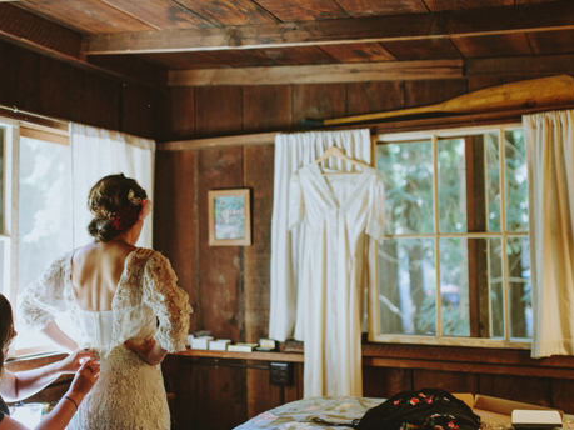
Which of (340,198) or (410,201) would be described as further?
(410,201)

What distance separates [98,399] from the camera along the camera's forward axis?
238 centimetres

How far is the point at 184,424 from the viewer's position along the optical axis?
4526 millimetres

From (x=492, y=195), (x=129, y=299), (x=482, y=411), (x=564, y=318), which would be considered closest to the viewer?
(x=129, y=299)

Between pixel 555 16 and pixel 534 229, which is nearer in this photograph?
pixel 555 16

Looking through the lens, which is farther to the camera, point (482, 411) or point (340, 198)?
point (340, 198)

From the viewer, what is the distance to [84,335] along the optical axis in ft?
8.30

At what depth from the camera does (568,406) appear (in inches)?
146

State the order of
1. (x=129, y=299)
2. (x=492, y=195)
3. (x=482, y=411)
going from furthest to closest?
(x=492, y=195), (x=482, y=411), (x=129, y=299)

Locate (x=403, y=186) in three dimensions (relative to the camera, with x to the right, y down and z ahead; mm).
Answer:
(993, -241, 5674)

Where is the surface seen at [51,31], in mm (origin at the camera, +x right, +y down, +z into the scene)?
(-1273, -993, 3502)

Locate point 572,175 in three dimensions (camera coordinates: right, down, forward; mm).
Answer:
(1558, -215, 3672)

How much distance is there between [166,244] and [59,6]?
195 centimetres

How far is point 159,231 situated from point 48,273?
2.09 metres

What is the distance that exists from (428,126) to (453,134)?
0.16 m

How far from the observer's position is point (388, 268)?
568 cm

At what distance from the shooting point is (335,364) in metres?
4.06

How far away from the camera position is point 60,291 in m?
2.65

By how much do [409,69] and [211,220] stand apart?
1644 millimetres

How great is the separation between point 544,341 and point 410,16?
1874mm

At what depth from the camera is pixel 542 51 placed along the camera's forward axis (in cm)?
385

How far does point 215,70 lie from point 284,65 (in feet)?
1.68

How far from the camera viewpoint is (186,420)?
4531 mm
